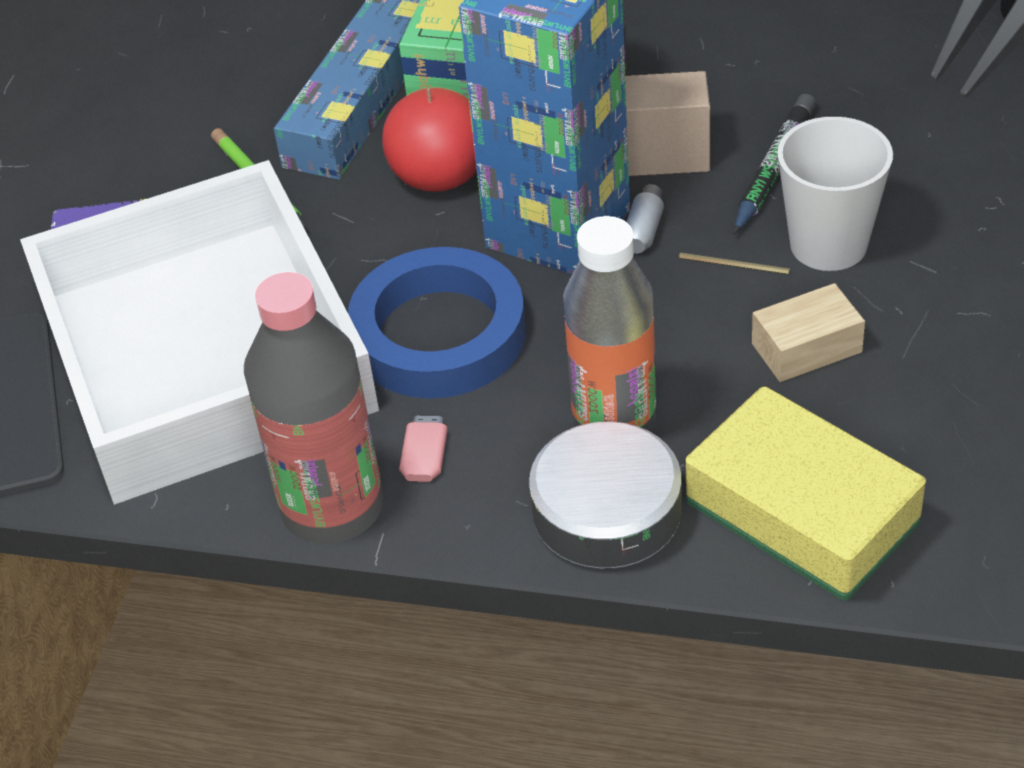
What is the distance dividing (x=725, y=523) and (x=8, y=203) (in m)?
0.56

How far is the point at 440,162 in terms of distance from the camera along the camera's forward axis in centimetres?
122.5

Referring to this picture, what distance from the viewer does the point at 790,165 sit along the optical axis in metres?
1.17

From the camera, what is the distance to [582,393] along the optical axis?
1072mm

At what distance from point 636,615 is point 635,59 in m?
0.48

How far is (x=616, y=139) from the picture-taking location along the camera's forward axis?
1177mm

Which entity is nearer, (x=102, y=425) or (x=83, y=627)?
(x=102, y=425)

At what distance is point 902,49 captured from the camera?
4.381 feet

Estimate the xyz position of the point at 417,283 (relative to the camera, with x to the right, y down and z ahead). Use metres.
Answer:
(-0.060, -0.064, 1.191)

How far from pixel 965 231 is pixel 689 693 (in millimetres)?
807

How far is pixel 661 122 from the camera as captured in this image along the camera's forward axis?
48.39 inches

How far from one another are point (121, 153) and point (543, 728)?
2.662 feet

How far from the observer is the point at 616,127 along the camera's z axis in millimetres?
1170

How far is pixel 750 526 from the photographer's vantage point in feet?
3.39

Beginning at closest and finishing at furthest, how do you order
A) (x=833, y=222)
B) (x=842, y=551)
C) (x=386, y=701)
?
(x=842, y=551) < (x=833, y=222) < (x=386, y=701)

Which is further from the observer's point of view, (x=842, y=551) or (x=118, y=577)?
(x=118, y=577)

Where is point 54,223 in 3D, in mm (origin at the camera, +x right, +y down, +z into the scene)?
(-312, -109, 1273)

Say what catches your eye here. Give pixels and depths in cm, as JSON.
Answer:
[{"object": "plug", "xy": [423, 448], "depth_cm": 109.8}]
